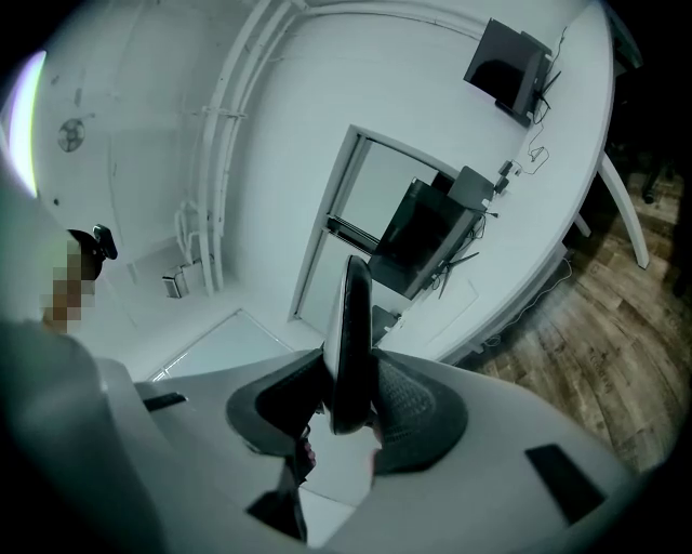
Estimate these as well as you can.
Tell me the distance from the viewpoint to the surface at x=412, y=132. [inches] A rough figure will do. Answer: The depth is 29 in.
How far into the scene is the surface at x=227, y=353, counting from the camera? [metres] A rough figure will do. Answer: The surface at x=227, y=353 sits about 1.53 m away.
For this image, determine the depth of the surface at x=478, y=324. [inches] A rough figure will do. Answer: Looks like 18 in.
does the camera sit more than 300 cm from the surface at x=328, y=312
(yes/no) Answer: no
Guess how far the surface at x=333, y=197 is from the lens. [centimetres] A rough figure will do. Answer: I'd estimate 128 cm.
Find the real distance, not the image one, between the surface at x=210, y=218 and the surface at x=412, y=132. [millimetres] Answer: Roughly 2057 mm.
